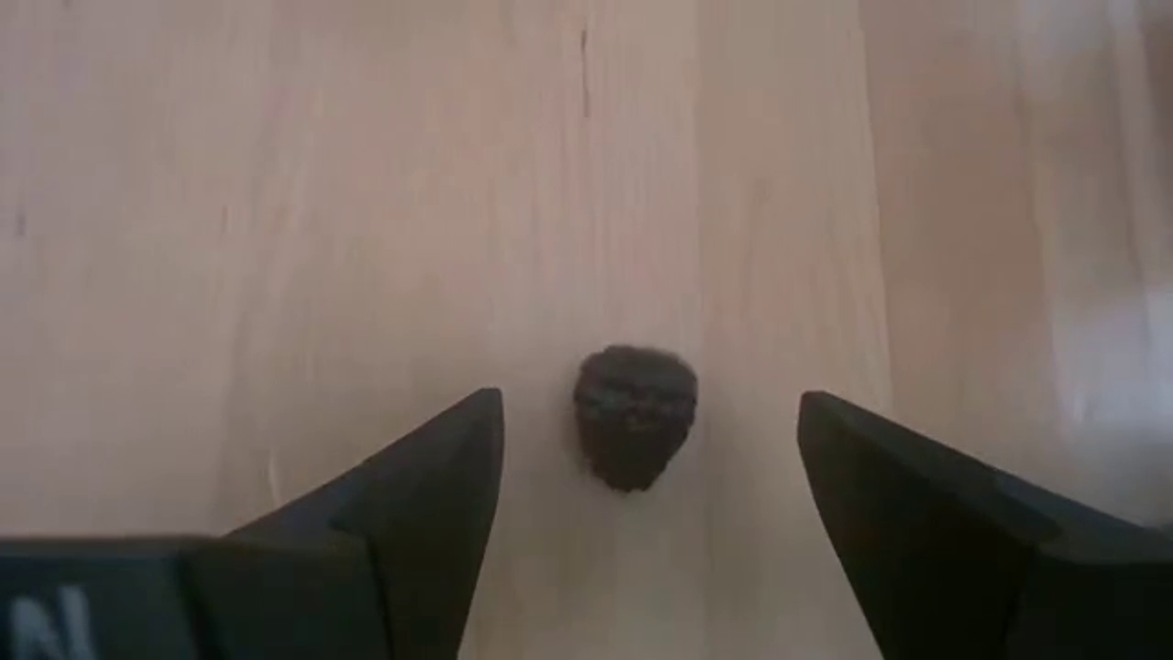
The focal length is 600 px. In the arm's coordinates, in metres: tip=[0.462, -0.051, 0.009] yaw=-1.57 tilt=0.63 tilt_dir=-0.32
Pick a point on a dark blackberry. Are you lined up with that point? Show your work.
Dark blackberry: pixel (636, 417)
Where the gripper would land if lowered straight down: (625, 432)
Offset right in the picture ≈ 0.002 m
Offset up in the picture ≈ 0.003 m
Picture right, in the arm's axes = (cos(yaw), sin(yaw)) = (cos(-1.57), sin(-1.57)) = (0.001, -1.000)
Picture up, in the arm's axes = (-sin(yaw), cos(yaw)) = (1.000, 0.001)
Move = offset right · picture right + offset up · picture up = 0.002 · (0.001, -1.000) + 0.003 · (1.000, 0.001) = (0.003, -0.002) m
Target = tip + move = (0.462, -0.051) + (0.003, -0.002) = (0.465, -0.053) m
Distance to move = √(0.003² + (-0.002)²) = 0.004 m
Lined up (within 0.02 m)? 0.004 < 0.02, so yes
